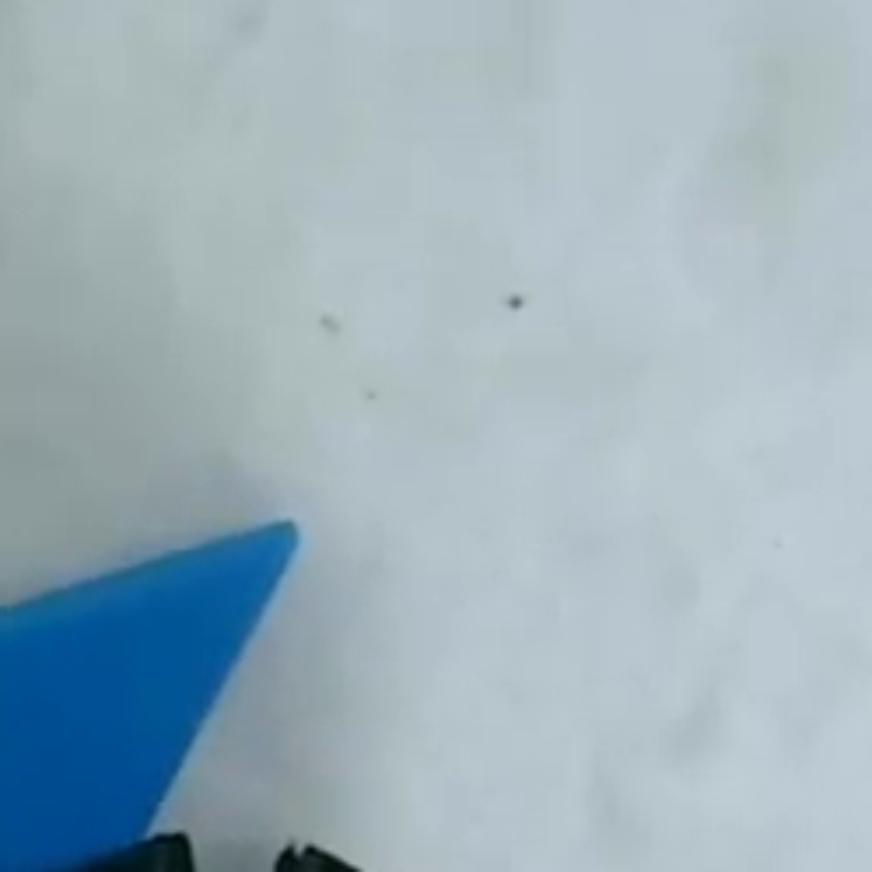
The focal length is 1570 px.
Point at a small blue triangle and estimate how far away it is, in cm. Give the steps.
Pixel: (61, 726)
Edges: (62, 590), (156, 812)
Size in the image = √((156 − 62)² + (812 − 590)²) = 241 px
Actual size ≈ 1.8 cm
Depth = focal length × actual size / size in the image = 1570 × 1.8 / 241 = 11.7 cm
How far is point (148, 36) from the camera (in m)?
0.109
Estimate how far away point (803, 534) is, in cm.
11.7
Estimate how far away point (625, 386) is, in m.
0.115
